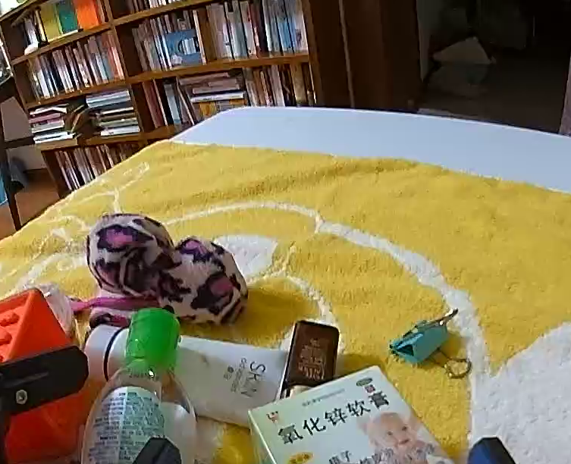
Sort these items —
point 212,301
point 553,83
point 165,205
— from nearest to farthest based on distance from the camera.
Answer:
point 212,301 < point 165,205 < point 553,83

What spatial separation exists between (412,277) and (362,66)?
1471mm

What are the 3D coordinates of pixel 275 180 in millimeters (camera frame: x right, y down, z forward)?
(-8, -43, 381)

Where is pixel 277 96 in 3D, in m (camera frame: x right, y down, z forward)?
(-0.034, -0.475, 1.581)

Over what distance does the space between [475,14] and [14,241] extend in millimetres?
3751

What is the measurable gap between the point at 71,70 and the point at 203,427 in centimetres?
212.4

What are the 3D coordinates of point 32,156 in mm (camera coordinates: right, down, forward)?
(-1551, -527, 2553)

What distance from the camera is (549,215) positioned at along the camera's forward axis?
28.3cm

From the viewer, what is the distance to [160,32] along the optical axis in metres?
1.62

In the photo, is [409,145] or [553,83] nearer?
[409,145]

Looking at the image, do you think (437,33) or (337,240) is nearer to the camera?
(337,240)

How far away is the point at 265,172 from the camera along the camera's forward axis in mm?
403

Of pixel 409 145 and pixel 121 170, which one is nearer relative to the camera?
pixel 409 145

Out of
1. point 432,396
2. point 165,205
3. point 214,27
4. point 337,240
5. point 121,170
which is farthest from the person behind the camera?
point 214,27

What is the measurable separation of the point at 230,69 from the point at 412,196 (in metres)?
1.41

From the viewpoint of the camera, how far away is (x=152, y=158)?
49.7 cm

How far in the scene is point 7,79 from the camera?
6.421 ft

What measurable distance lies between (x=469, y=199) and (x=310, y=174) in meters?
0.13

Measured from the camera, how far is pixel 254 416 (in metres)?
0.12

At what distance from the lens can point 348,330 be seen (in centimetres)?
21.7

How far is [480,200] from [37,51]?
87.35 inches

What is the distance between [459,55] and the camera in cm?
278.2

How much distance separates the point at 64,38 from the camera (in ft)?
5.85
